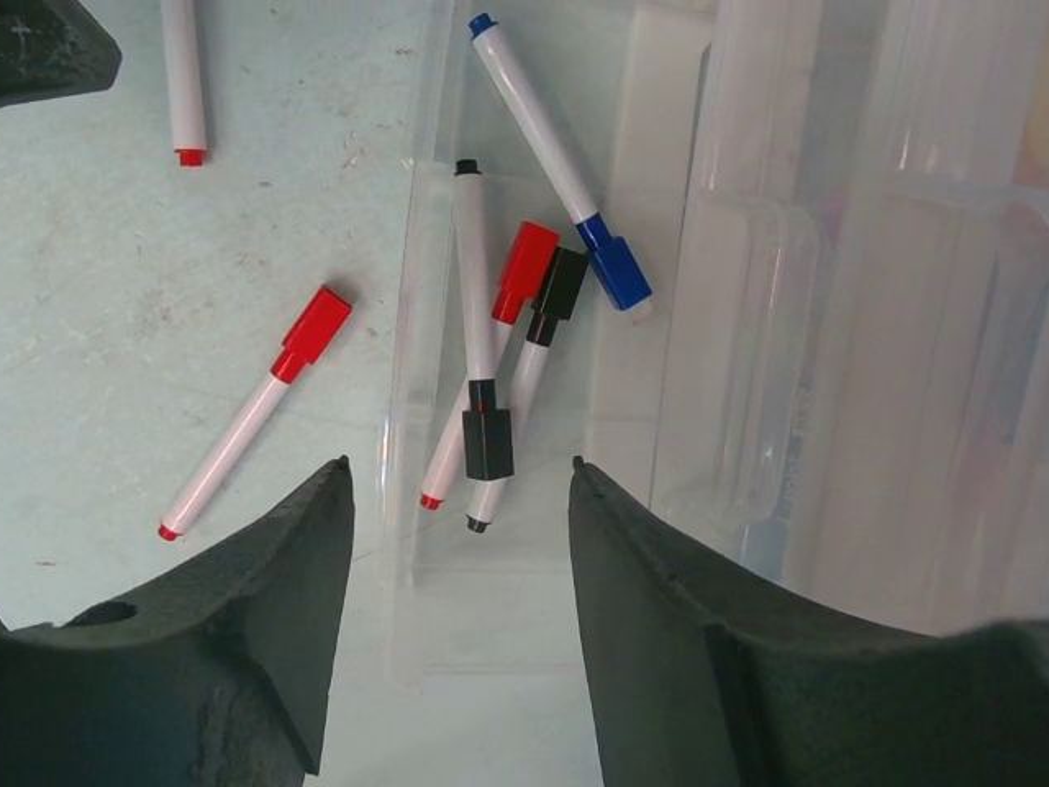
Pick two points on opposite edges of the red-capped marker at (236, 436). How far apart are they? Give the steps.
Real size ~ 10.5 cm
Opposite edges: (164, 537), (338, 296)
Size in pixels = sqrt((338 - 164)**2 + (537 - 296)**2) = 297 px
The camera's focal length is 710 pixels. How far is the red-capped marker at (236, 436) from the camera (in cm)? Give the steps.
Distance = focal length * real size / size in pixels = 710 * 10.5 / 297 = 25.1 cm
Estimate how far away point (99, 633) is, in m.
0.065
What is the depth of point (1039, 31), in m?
0.118
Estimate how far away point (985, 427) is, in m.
0.120
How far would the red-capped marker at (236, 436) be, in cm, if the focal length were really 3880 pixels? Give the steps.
Distance = focal length * real size / size in pixels = 3880 * 10.5 / 297 = 137.2 cm
